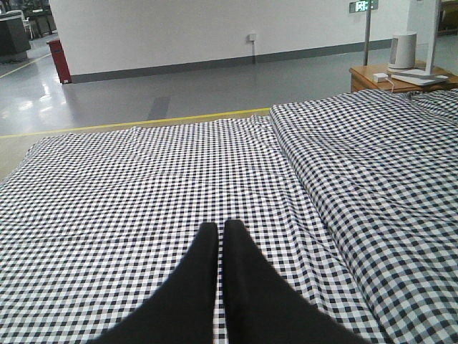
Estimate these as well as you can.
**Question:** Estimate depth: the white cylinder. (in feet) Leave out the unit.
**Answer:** 6

